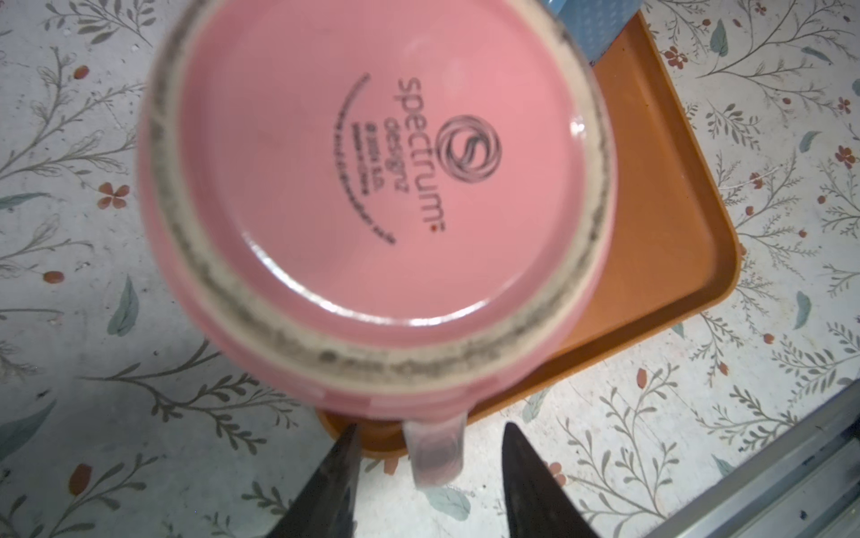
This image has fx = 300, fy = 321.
| the pink ghost-print mug at (372,187) separation from fingertips | 77 mm. |
